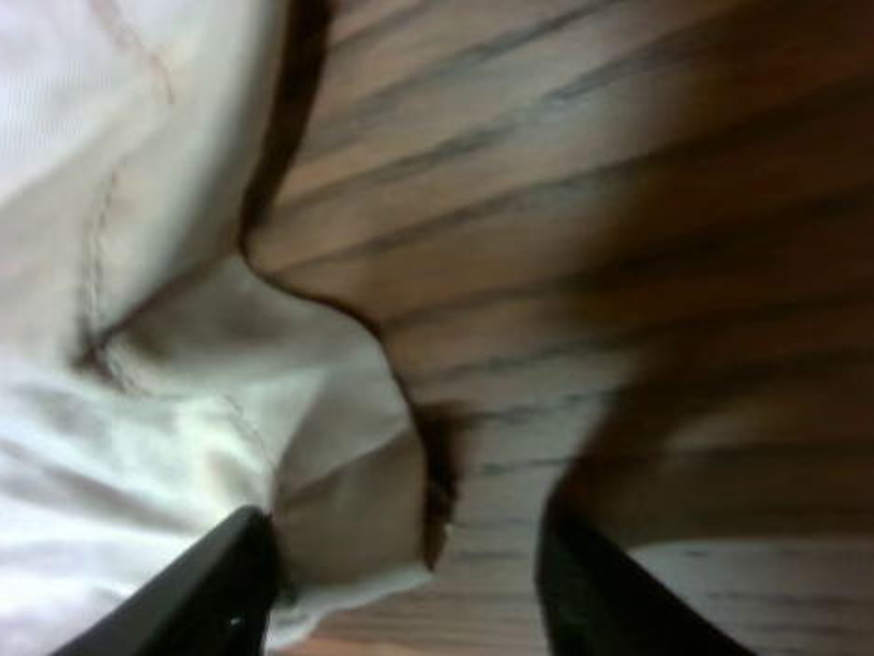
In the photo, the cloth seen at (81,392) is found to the left of the gripper.
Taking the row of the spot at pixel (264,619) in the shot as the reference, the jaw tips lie above it.
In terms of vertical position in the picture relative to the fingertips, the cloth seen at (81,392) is further up.
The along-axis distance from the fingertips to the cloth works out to 2.4 cm.
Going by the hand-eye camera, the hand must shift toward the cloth up.
